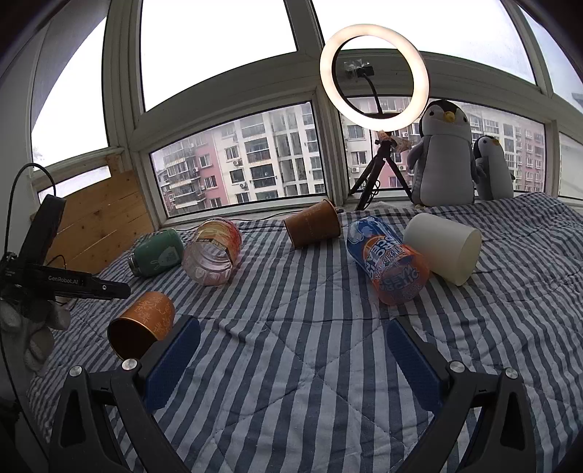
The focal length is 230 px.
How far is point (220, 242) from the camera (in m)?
0.33
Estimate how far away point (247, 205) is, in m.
0.74
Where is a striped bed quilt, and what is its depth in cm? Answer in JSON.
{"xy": [292, 380], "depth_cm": 17.6}
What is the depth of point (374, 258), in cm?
23.9
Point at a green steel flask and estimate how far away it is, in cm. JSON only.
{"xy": [160, 251], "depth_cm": 40.0}
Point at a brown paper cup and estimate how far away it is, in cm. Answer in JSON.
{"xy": [314, 224], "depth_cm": 38.2}
